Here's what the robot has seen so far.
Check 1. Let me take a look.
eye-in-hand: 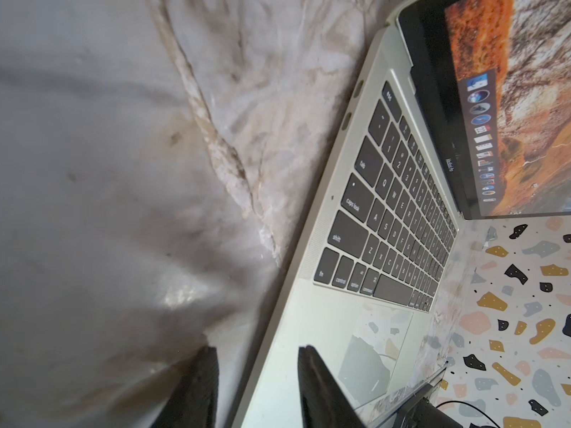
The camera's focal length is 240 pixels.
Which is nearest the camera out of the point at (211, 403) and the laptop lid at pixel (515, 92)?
point at (211, 403)
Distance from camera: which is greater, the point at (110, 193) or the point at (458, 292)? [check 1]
point at (458, 292)
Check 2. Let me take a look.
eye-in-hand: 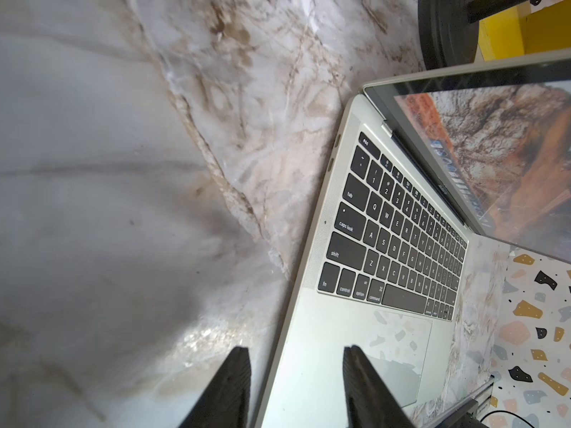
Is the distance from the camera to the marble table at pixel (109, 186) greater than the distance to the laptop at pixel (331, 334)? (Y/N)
N
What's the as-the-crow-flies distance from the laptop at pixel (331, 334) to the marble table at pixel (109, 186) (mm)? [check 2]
141
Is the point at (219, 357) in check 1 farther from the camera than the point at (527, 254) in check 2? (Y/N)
N
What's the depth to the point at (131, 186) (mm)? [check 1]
61
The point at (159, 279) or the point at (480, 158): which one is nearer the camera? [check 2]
point at (159, 279)
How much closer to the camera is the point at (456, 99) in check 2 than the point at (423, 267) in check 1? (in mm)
135
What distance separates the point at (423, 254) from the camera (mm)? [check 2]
229
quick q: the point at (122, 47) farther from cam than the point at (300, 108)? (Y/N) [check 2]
N
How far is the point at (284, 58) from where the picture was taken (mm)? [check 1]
89
